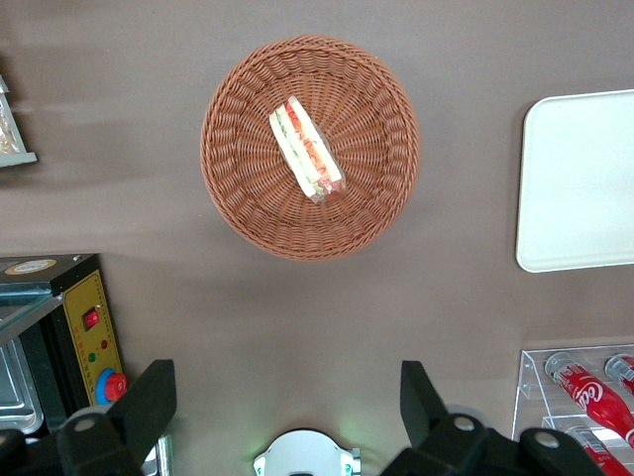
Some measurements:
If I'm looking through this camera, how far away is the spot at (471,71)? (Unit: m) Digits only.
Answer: 0.533
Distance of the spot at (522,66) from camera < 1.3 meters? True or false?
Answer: true
